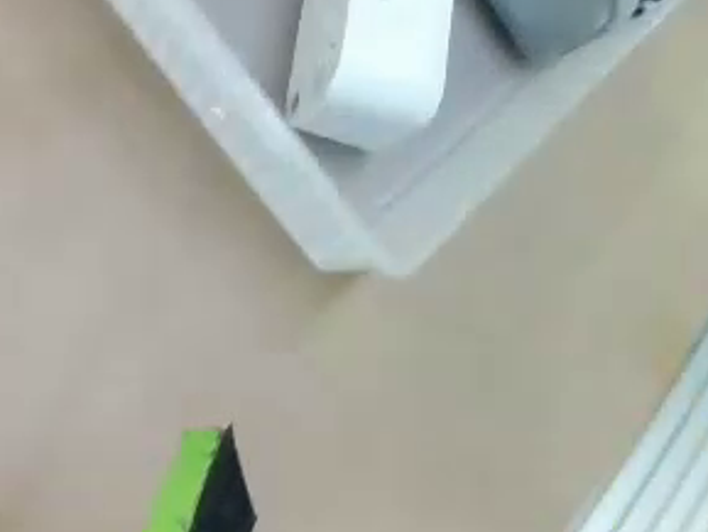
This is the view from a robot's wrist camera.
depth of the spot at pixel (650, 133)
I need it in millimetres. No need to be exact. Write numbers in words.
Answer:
five hundred eight millimetres
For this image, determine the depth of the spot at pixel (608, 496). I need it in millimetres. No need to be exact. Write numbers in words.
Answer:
six hundred thirty-one millimetres
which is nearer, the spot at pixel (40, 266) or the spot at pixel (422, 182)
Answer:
the spot at pixel (40, 266)
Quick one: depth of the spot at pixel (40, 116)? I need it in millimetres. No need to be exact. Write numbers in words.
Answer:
three hundred fifty-eight millimetres
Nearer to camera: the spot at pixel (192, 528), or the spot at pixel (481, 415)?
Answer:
the spot at pixel (192, 528)
